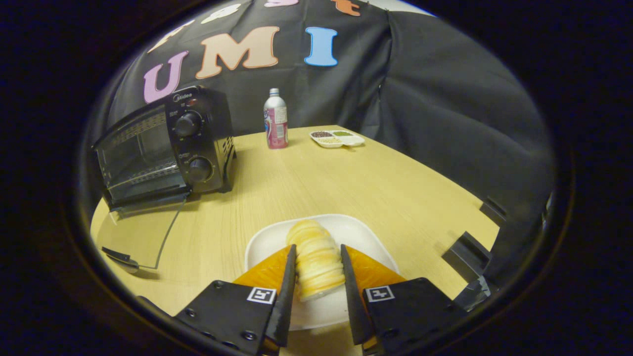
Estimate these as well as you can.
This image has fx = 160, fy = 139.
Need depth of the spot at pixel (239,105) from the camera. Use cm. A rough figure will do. 54
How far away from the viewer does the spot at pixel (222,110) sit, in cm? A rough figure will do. 24
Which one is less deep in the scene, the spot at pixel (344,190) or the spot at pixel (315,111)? spot at pixel (344,190)
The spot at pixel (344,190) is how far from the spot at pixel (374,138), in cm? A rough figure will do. 76
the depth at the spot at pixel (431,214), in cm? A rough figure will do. 22
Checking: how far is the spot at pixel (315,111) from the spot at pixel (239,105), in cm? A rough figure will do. 36
